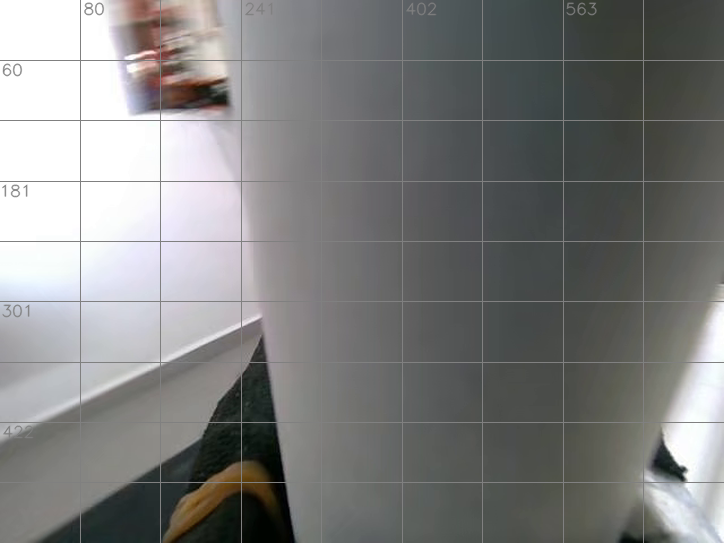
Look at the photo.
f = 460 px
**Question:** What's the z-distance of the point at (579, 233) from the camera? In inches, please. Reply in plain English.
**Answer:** Looks like 1.8 inches.

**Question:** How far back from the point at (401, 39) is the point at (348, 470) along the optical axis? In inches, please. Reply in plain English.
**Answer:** The gap is 0.9 inches.

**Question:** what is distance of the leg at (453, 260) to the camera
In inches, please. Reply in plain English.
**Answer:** The leg at (453, 260) sits about 1.9 inches away.

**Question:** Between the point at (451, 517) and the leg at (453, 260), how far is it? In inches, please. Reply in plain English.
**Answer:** I get 1.5 inches.

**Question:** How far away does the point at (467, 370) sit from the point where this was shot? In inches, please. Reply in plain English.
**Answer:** Roughly 2.1 inches from the viewpoint.

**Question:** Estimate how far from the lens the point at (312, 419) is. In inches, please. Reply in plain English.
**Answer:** It's 2.5 inches away.

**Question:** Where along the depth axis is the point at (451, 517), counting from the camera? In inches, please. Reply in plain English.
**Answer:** Roughly 2.5 inches.

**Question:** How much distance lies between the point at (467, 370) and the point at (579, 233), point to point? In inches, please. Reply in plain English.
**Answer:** I'd say 0.8 inches.

